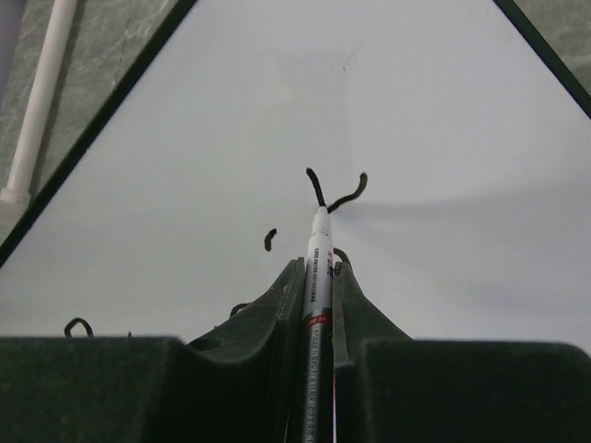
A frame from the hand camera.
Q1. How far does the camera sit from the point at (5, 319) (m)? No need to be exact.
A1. about 0.22 meters

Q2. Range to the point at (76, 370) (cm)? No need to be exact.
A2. about 3 centimeters

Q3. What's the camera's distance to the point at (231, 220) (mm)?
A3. about 195 millimeters

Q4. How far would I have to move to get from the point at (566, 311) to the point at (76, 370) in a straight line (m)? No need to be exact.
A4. about 0.24 meters

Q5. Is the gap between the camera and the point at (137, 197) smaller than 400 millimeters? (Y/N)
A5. Y

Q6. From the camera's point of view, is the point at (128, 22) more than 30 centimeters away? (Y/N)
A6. Y

